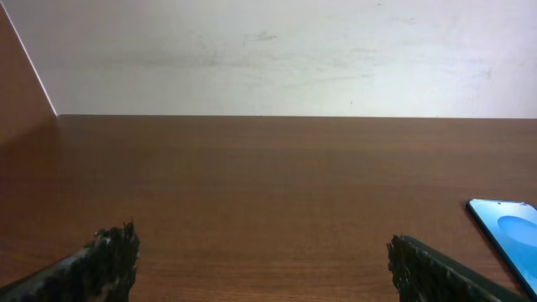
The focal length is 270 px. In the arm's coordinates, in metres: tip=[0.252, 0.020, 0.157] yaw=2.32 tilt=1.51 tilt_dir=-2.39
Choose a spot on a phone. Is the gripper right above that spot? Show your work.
Phone: pixel (506, 218)
Spot straight below the gripper: below the picture
Offset right in the picture ≈ 0.280 m
Offset up in the picture ≈ 0.176 m
Picture right, in the arm's axes = (cos(yaw), sin(yaw)) = (cos(2.32), sin(2.32)) = (-0.681, 0.732)
Picture up, in the arm's axes = (-sin(yaw), cos(yaw)) = (-0.732, -0.681)
Move = offset right × picture right + offset up × picture up = 0.280 × (-0.681, 0.732) + 0.176 × (-0.732, -0.681) = (-0.320, 0.085) m
Target = tip + move = (0.252, 0.020) + (-0.320, 0.085) = (-0.068, 0.105) m
Length of the move = √((-0.320)² + 0.085²) = 0.331 m
Lined up (within 0.02 m)? 0.331 ≥ 0.02, so no
